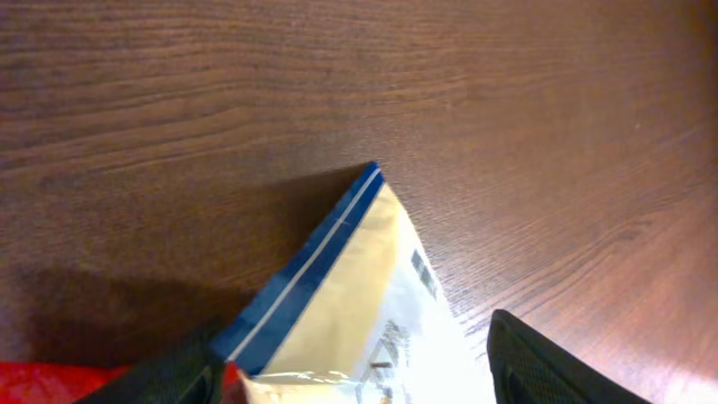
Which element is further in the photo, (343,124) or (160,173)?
(343,124)

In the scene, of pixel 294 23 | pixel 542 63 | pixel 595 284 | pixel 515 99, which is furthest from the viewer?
pixel 595 284

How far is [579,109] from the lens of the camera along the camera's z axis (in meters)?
0.326

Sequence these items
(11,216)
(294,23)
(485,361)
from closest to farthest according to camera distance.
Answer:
(11,216)
(294,23)
(485,361)

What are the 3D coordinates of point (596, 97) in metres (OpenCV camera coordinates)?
(0.224, -0.101, 0.343)

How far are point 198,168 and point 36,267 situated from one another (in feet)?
0.208

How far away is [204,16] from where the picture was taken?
0.155 metres

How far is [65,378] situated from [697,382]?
0.689m

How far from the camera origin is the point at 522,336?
8.3cm

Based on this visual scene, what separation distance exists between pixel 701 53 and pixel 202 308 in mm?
717

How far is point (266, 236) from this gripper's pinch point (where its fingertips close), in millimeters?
87

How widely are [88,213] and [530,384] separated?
5.96 inches

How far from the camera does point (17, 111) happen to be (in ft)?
0.401

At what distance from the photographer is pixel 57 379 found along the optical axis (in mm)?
121

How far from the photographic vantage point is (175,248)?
148mm

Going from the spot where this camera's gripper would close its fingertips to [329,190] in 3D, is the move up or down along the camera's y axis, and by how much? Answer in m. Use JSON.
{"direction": "up", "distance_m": 0.040}

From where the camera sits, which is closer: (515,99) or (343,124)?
(343,124)

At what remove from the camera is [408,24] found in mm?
217

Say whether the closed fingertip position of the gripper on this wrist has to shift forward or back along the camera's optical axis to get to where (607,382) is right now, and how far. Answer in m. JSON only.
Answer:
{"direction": "back", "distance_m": 0.032}

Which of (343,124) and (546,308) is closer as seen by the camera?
(343,124)

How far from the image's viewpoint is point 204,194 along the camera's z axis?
15.4 cm

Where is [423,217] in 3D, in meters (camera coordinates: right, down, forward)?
(0.038, 0.009, 0.221)

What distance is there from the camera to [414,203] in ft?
0.714

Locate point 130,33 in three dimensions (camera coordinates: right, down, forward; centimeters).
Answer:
(-8.9, -6.6, 14.0)

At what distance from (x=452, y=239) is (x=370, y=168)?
7.7 cm

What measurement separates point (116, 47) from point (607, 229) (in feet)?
1.333

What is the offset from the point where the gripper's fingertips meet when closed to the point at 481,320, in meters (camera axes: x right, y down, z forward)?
(0.084, 0.047, 0.154)
